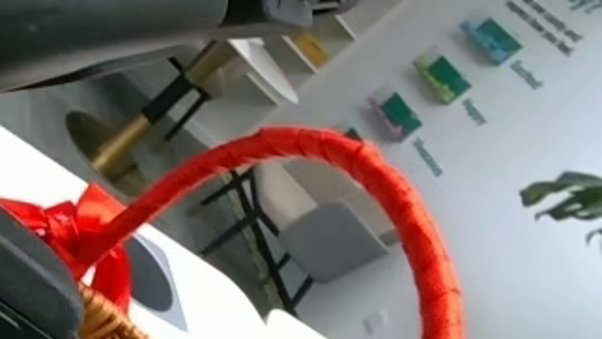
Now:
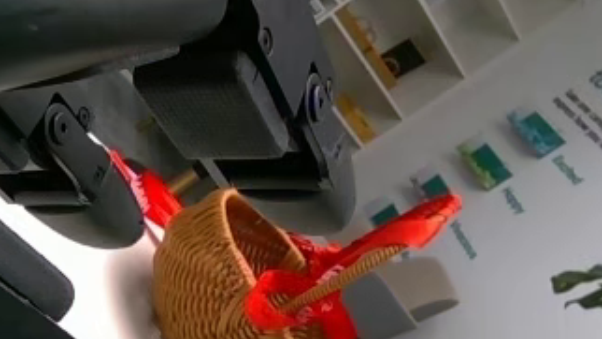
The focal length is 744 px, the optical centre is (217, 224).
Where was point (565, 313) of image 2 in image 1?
[535, 226]
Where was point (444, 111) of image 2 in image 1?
[396, 26]
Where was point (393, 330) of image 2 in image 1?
[365, 257]
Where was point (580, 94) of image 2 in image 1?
out of view
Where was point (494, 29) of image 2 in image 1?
out of view
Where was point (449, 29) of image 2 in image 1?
out of view
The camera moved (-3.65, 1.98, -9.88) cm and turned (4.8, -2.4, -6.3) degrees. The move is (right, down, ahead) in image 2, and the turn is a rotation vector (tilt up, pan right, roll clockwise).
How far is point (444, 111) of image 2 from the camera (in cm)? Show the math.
Same point in image 1: (396, 26)
Lens distortion: small
With the camera's turn undone = (396, 26) rotated by (-4.8, 2.4, 6.3) degrees = (443, 112)
Disparity in x = 443 − 444 = -1 px, too small to triangulate
Depth by eye ≈ 381.4 cm
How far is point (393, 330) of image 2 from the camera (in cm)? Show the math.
Same point in image 1: (365, 257)
Lens distortion: small
With the camera's turn undone = (365, 257) rotated by (-4.8, 2.4, 6.3) degrees = (391, 338)
Disparity in y = 338 − 330 = 8 px, too small to triangulate
Depth by eye ≈ 297.5 cm
